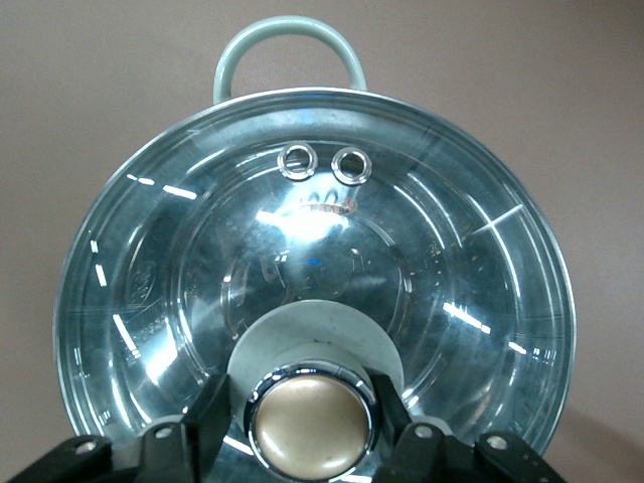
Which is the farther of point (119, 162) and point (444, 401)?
point (119, 162)

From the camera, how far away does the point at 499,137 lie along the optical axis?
12.10 inches

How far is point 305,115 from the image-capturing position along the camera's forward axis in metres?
0.167

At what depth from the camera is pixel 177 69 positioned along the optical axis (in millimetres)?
291

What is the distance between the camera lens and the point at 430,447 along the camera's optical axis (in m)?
0.106

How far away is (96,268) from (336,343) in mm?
118

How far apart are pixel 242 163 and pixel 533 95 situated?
25.1 cm

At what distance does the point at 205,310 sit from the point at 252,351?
60mm

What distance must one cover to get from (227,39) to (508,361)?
0.930ft

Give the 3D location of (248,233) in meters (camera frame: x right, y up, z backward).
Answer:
(-0.038, 0.006, -0.193)

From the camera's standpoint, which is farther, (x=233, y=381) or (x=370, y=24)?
(x=370, y=24)

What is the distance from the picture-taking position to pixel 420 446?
0.106 m

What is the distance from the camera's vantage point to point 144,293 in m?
0.192

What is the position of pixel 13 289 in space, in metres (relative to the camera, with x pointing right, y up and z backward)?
(-0.250, -0.035, -0.310)

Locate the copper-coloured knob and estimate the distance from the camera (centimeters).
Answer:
(307, 432), 12.5 centimeters

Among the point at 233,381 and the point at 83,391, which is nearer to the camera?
the point at 233,381

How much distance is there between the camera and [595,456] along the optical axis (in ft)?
1.151

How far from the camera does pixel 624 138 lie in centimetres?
31.1
